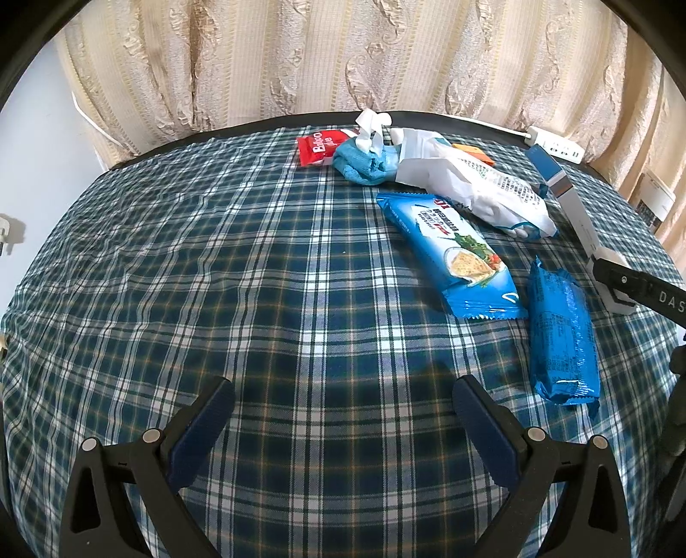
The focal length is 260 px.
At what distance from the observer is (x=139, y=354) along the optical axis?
12.0 cm

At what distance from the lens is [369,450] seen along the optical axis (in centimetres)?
9.8

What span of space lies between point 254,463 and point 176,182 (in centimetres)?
30.5

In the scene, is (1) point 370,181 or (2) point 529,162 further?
(2) point 529,162

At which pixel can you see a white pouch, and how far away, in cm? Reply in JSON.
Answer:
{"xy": [476, 189], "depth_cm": 15.1}

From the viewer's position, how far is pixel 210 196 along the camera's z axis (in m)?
0.214

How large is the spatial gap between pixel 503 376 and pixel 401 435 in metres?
0.061

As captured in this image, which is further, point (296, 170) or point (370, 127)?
point (296, 170)

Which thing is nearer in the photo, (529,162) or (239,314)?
(239,314)

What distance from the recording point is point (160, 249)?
0.173 meters

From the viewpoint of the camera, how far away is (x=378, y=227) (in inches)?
6.99

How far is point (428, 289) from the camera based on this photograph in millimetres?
145

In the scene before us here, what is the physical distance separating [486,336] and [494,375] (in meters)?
0.022

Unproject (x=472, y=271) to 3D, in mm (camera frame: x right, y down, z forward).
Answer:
(66, -16, 126)

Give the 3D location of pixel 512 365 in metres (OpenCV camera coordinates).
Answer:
(0.088, 0.033, 0.115)

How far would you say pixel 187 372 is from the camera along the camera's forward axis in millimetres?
116

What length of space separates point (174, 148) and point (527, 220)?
1.606 feet

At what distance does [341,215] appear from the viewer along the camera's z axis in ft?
0.614
